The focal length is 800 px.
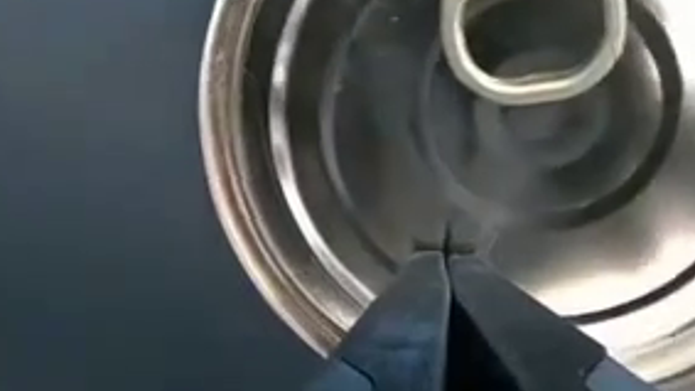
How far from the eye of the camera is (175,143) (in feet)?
0.489

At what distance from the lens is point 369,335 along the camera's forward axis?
7.9cm

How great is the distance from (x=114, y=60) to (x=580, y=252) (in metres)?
0.089

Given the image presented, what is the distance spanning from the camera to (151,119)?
148 mm

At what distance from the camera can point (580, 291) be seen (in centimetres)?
13.3

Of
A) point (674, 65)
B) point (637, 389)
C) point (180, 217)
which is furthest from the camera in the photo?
point (180, 217)

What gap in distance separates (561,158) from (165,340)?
0.089m

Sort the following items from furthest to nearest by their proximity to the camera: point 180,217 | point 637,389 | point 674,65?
point 180,217, point 674,65, point 637,389

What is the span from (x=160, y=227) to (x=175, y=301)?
16 mm

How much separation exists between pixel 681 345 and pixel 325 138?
6.7 centimetres

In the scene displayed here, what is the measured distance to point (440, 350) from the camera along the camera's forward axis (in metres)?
0.077

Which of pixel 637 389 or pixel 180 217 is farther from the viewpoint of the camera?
pixel 180 217

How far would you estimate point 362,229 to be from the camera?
0.136 meters

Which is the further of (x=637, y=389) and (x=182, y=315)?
(x=182, y=315)

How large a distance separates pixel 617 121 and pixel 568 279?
0.027m

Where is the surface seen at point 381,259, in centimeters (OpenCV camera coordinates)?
(0.6, 1.1, 13.6)

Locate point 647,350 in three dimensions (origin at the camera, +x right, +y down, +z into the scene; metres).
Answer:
(0.049, 0.025, 0.130)

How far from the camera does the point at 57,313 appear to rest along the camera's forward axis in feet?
0.551

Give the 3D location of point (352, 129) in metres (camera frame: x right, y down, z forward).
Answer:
(0.001, -0.011, 0.134)

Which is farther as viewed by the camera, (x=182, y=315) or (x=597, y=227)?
(x=182, y=315)

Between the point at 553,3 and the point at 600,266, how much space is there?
44 mm

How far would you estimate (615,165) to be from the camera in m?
0.130

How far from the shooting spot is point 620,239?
132 millimetres
